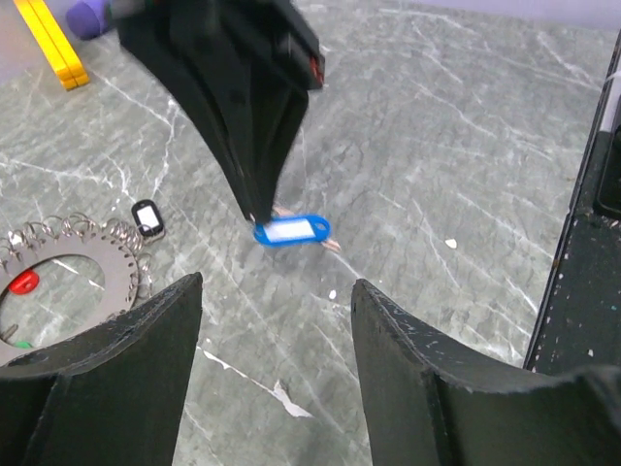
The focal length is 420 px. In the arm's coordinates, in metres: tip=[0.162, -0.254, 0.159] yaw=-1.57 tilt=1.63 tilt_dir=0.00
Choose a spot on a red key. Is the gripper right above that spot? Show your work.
Red key: pixel (26, 282)
Going straight down, the gripper lands at: (303, 425)
Offset right in the image ≈ -0.230 m
Offset up in the image ≈ 0.116 m
Image right, in the arm's axes = (cos(yaw), sin(yaw)) = (cos(-1.57), sin(-1.57)) = (0.001, -1.000)
Image up, in the arm's axes = (-sin(yaw), cos(yaw)) = (1.000, 0.001)
Move = offset right * image right + offset up * image up = -0.230 * (0.001, -1.000) + 0.116 * (1.000, 0.001) = (0.116, 0.230) m
Goal = tip + move = (0.162, -0.254) + (0.116, 0.230) = (0.278, -0.024) m
Distance to move = sqrt(0.116^2 + 0.230^2) = 0.258 m
Lined up (within 0.02 m)? 0.258 >= 0.02, so no
